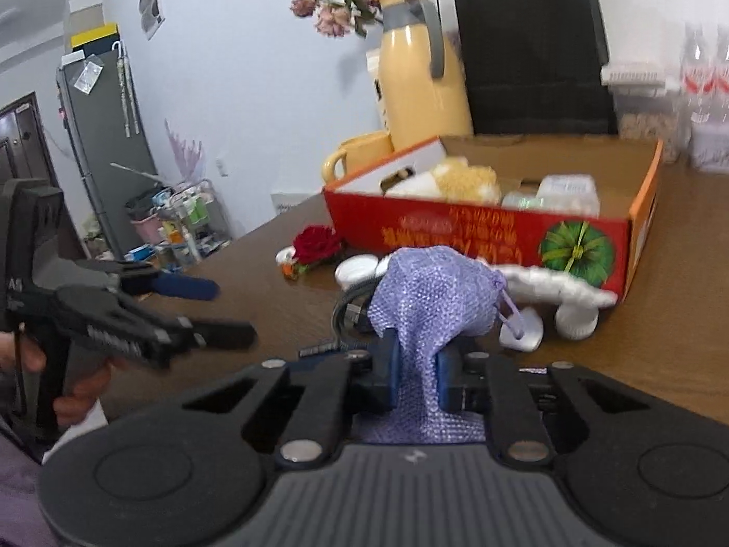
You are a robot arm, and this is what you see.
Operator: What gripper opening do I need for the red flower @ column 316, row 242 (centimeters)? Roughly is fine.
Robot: 5 centimeters
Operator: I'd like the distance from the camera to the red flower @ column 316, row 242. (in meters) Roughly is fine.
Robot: 0.41 meters
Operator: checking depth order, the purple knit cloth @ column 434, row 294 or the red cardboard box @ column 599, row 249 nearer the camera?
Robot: the purple knit cloth
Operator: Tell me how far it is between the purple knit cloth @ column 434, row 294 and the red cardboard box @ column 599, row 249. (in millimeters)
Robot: 171 millimeters
